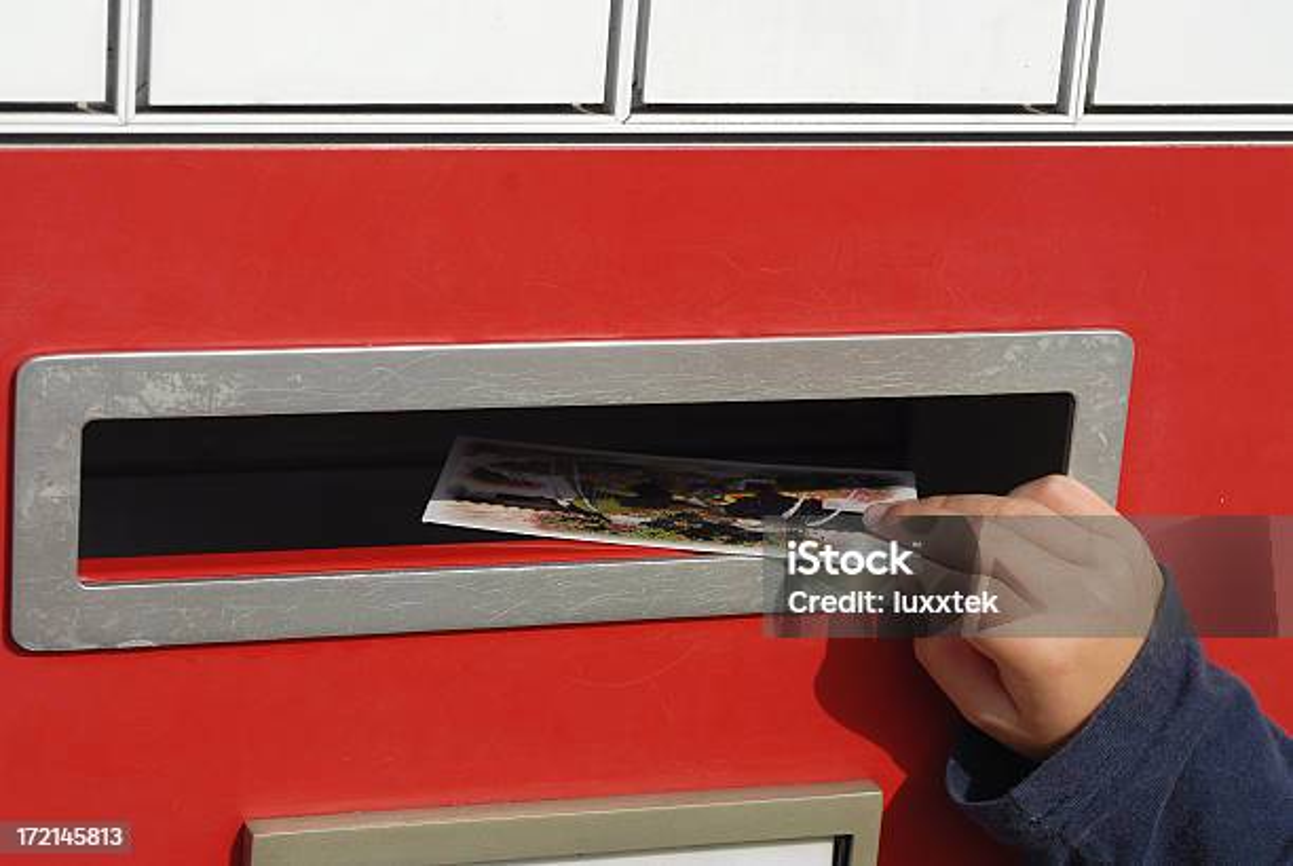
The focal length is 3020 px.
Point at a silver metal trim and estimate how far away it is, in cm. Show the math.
Position in the image: (476, 383)
Edges: (20, 526), (1127, 383)
Size in the image = √((1127 − 20)² + (526 − 383)²) = 1116 px
Physical size ≈ 29.8 cm
Distance = focal length × physical size / size in the image = 3020 × 29.8 / 1116 = 80.6 cm
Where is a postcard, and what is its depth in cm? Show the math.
Position in the image: (643, 497)
Edges: (436, 488), (913, 497)
Size in the image = √((913 − 436)² + (497 − 488)²) = 477 px
Physical size ≈ 14.0 cm
Distance = focal length × physical size / size in the image = 3020 × 14.0 / 477 = 88.6 cm
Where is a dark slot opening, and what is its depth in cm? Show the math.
Position in the image: (410, 453)
Edges: (81, 495), (1070, 419)
Size in the image = √((1070 − 81)² + (495 − 419)²) = 992 px
Physical size ≈ 31.7 cm
Distance = focal length × physical size / size in the image = 3020 × 31.7 / 992 = 96.5 cm
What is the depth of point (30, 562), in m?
0.776
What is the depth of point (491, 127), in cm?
78.6
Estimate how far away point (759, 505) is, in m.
0.891
